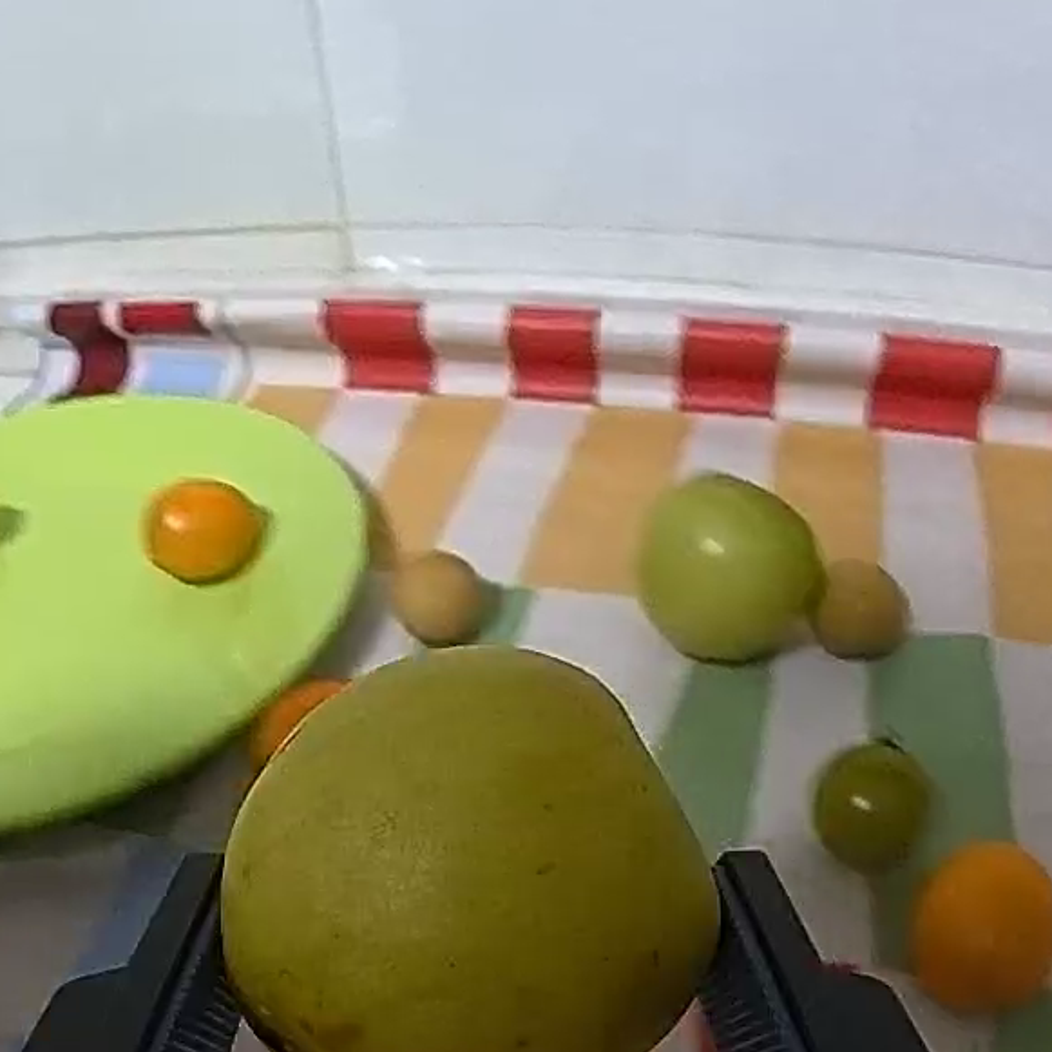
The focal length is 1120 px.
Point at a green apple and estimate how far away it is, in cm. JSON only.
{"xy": [723, 553], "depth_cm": 27.8}
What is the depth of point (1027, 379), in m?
0.348
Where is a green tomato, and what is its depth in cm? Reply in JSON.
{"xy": [873, 799], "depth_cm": 23.0}
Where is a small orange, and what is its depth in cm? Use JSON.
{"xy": [984, 929], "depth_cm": 19.6}
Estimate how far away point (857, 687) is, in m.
0.285
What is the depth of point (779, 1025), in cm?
8.8
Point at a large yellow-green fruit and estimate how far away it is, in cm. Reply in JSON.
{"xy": [471, 904], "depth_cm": 9.3}
